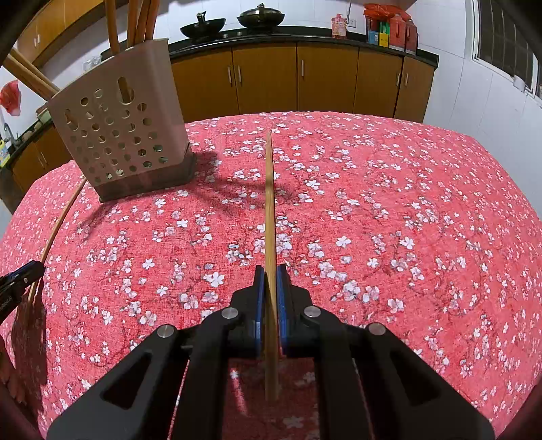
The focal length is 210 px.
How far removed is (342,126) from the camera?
269mm

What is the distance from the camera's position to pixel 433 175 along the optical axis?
0.197 meters

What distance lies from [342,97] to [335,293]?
1441mm

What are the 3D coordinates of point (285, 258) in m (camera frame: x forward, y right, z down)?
(0.138, 0.010, 0.026)

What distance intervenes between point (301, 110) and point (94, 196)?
52.15 inches

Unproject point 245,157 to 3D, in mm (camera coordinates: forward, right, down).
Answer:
(218, -27, -67)

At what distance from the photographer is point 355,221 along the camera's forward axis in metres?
0.155

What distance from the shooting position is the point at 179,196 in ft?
0.603

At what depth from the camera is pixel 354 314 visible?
109 millimetres

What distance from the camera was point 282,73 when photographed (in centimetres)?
102.9

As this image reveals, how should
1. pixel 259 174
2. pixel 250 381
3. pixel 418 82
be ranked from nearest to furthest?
pixel 250 381 → pixel 259 174 → pixel 418 82

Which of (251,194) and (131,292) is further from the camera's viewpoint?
(251,194)

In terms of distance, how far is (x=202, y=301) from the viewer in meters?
0.119

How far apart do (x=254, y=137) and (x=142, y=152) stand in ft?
0.450

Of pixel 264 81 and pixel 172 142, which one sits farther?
pixel 264 81

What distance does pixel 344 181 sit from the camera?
18.7 cm

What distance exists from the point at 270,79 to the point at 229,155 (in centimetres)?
113.5

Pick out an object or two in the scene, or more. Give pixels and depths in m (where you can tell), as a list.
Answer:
- window (501,37)
- beige perforated utensil holder (118,135): 0.140 m
